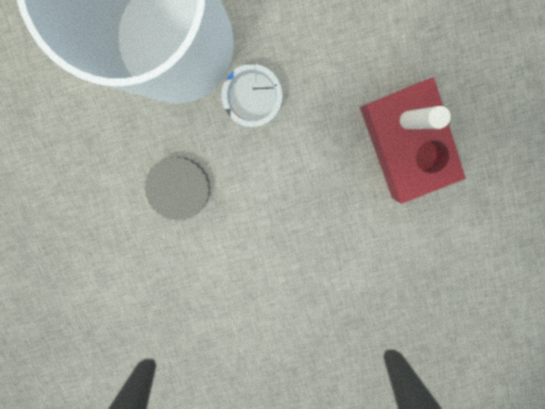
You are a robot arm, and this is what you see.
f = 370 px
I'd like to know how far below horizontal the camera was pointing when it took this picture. About 79°
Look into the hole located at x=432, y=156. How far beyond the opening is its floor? About 2.1 centimetres
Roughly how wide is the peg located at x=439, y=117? About 1.2 centimetres
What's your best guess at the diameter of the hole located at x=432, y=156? About 2.4 centimetres
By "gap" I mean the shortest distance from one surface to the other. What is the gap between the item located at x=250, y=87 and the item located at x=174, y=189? About 4.5 centimetres
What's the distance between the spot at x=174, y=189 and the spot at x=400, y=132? About 17.3 centimetres
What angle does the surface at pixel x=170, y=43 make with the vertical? About 90°
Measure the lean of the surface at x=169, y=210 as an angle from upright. About 90°
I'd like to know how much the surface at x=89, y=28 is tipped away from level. About 90°
